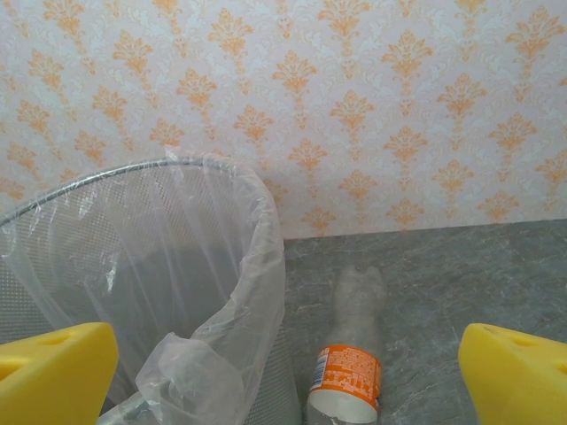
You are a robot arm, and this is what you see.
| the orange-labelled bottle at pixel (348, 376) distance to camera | 34 cm |
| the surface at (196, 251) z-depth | 37 cm |
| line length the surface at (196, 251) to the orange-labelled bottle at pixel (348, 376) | 20 cm |
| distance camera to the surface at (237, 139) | 53 cm |
